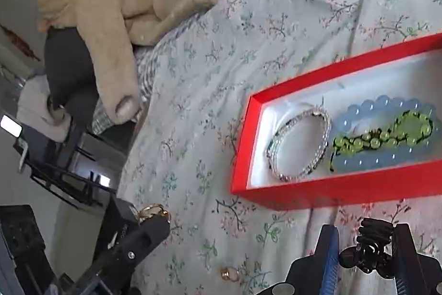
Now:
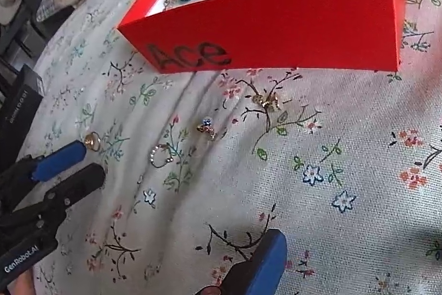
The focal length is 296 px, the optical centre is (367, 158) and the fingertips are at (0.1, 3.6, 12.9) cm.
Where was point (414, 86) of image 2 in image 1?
out of view
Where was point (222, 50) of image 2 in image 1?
[335, 198]
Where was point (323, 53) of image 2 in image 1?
[422, 187]
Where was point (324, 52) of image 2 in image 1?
[423, 187]
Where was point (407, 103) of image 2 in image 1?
out of view
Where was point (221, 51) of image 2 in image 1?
[334, 198]
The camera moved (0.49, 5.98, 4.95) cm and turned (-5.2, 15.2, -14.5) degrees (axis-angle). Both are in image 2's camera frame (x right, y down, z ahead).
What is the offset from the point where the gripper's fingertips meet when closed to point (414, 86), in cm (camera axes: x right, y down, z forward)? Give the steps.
In image 1: out of view, so can't triangulate
Depth ≈ 14.2 cm
Right of the camera ≈ 2.4 cm
Down from the camera ≈ -3.6 cm
Offset = (right, down, depth) − fingertips = (2.4, -3.6, 14.2) − (0.1, 3.6, 12.9) = (2.3, -7.2, 1.3) cm
Between the fingers? no
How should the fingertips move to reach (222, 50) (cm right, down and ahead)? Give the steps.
In image 1: (335, 198)
Lens distortion: too large to triangulate
Depth ≈ 14.7 cm
Right of the camera ≈ -8.3 cm
Down from the camera ≈ -6.2 cm
Offset = (right, down, depth) − fingertips = (-8.3, -6.2, 14.7) − (0.1, 3.6, 12.9) = (-8.4, -9.8, 1.8) cm
Between the fingers? no
